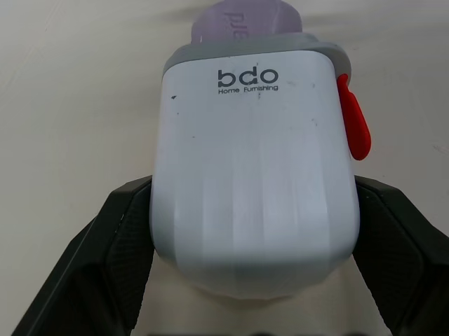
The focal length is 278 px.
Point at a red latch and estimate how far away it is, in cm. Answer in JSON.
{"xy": [350, 118], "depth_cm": 10.2}
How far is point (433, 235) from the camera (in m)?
0.061
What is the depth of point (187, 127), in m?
0.085
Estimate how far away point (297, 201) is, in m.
0.071
